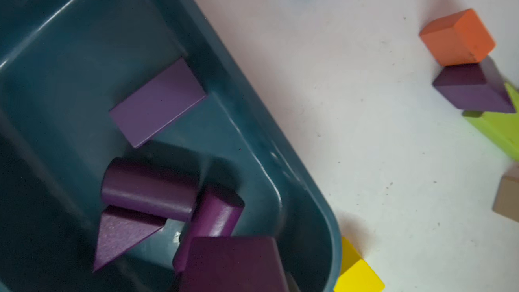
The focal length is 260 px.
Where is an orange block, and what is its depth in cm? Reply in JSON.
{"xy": [457, 38], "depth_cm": 16.7}
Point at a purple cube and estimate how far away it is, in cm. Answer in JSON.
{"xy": [470, 84], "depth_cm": 16.8}
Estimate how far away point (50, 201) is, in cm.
18.7
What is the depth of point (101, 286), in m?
0.184
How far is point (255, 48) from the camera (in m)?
0.187
